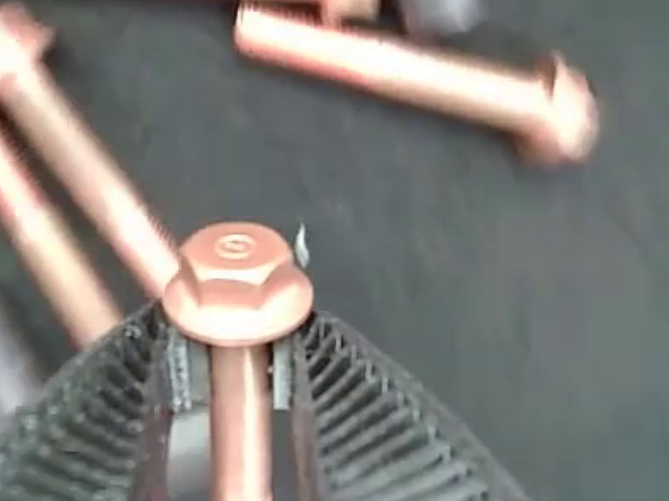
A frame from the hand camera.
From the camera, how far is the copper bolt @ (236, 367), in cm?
12.0 centimeters
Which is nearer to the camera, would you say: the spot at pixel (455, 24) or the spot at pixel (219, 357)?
The spot at pixel (219, 357)
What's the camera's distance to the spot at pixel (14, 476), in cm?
8.8 centimeters
